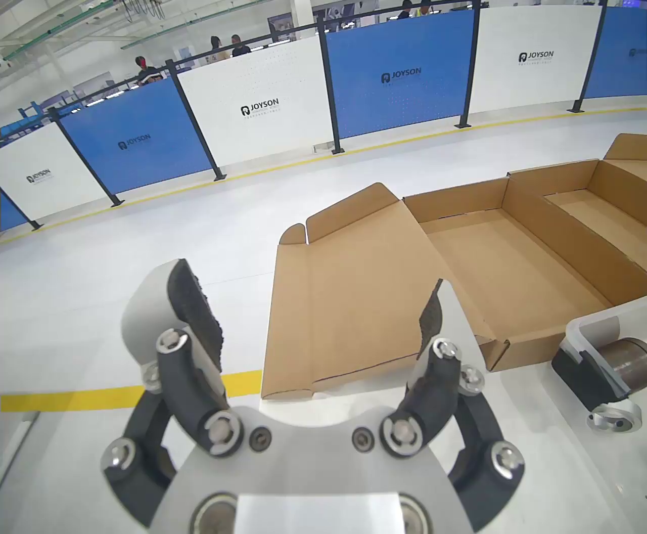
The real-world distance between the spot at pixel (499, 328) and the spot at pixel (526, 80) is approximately 361 cm.
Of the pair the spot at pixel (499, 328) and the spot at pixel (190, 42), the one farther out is the spot at pixel (190, 42).
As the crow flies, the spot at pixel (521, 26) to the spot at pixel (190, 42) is 357 cm.
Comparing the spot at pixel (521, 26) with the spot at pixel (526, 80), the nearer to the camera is the spot at pixel (521, 26).
